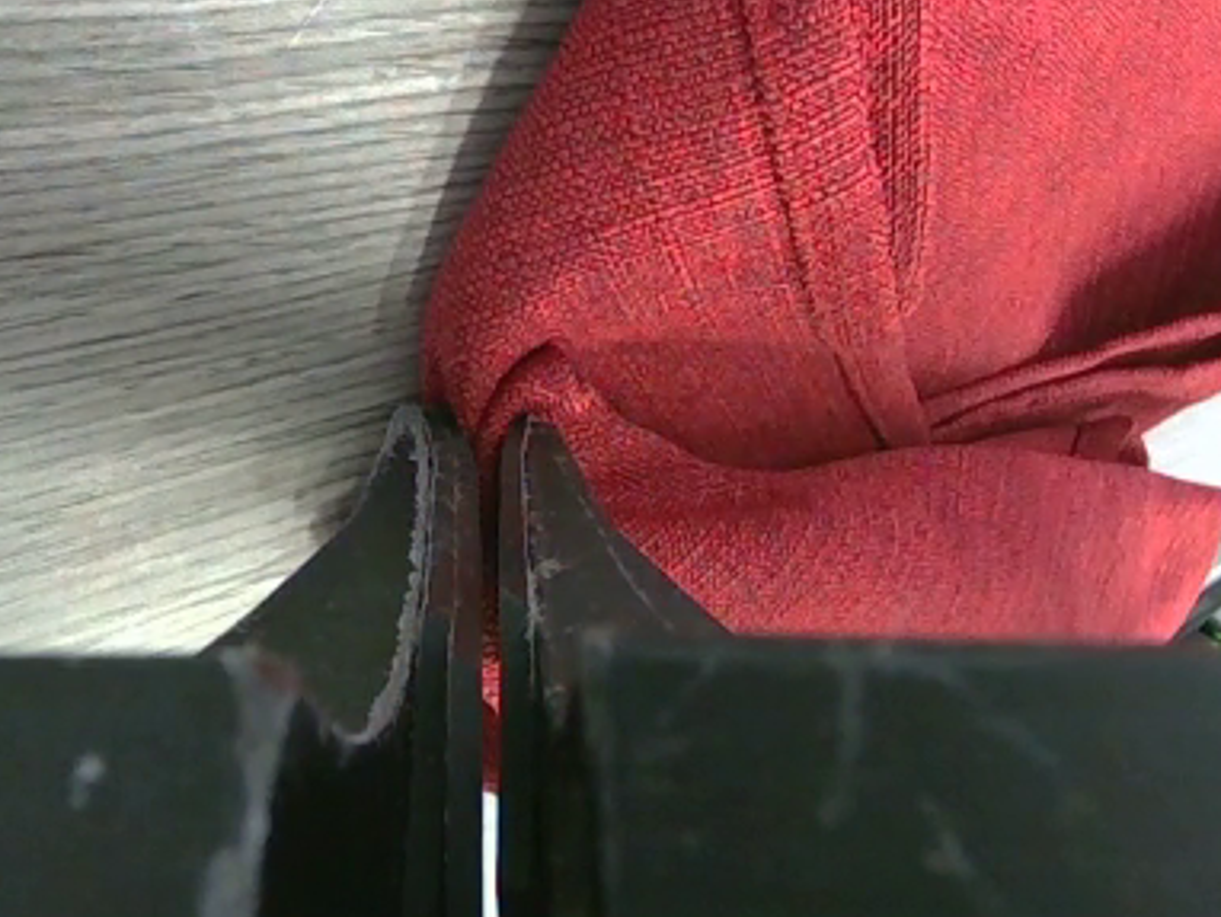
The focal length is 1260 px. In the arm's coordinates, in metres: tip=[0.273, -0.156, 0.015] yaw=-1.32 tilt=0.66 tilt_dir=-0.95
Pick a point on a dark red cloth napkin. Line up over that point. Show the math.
Dark red cloth napkin: at (960, 132)
Going straight down, the gripper lands at: (451, 404)
Offset right in the image ≈ 0.089 m
Offset up in the image ≈ 0.009 m
Image right, in the arm's axes = (cos(yaw), sin(yaw)) = (cos(-1.32), sin(-1.32)) = (0.248, -0.969)
Image up, in the arm's axes = (-sin(yaw), cos(yaw)) = (0.969, 0.248)
Move = offset right * image right + offset up * image up = 0.089 * (0.248, -0.969) + 0.009 * (0.969, 0.248) = (0.031, -0.084) m
New position = tip + move = (0.273, -0.156) + (0.031, -0.084) = (0.304, -0.240) m
Distance to move = sqrt(0.031^2 + (-0.084)^2) = 0.090 m
Lined up before the move (within 0.02 m)? 0.090 >= 0.02, so no
